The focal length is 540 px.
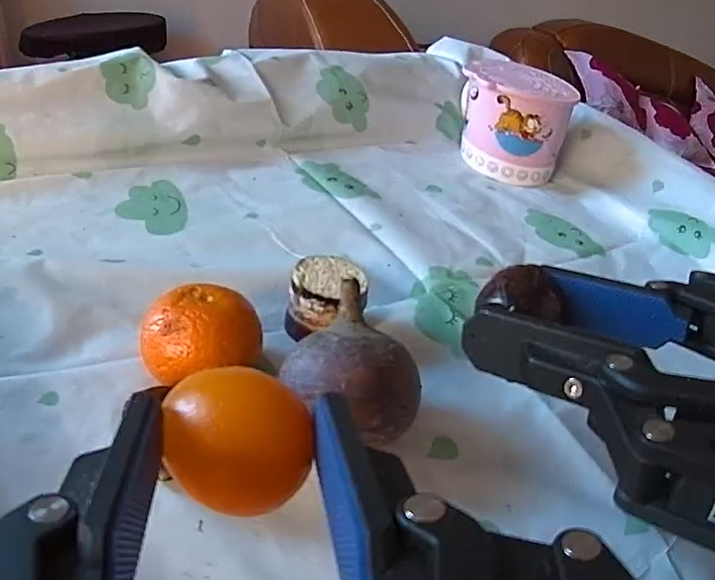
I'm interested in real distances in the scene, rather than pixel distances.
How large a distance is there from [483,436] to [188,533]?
116mm

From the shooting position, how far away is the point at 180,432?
109 mm

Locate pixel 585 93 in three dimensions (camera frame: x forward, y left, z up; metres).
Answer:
(2.085, -1.041, 0.827)

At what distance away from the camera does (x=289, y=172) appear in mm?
366

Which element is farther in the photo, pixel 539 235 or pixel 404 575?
pixel 539 235

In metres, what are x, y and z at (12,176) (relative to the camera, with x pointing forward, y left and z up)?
(0.302, 0.232, 0.079)

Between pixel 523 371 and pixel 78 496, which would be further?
pixel 523 371

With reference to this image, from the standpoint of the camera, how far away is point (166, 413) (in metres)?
0.113

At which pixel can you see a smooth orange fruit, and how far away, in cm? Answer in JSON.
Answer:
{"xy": [237, 441], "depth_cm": 10.8}

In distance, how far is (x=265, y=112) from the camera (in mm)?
387

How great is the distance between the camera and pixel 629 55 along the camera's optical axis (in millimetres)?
2408

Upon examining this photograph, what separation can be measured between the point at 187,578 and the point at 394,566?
0.092 m

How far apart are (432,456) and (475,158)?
30.4 centimetres

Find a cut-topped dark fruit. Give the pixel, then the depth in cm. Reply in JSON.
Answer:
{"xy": [327, 293], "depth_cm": 21.7}

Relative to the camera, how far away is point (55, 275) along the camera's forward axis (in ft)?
0.737

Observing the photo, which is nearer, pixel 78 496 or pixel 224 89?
pixel 78 496

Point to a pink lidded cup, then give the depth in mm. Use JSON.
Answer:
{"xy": [514, 123], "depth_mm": 395}

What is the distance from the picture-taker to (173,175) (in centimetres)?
33.7

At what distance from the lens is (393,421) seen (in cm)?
17.0

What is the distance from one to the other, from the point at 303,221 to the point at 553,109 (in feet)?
0.751

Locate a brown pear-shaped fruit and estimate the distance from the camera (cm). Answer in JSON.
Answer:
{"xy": [353, 375], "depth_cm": 16.5}
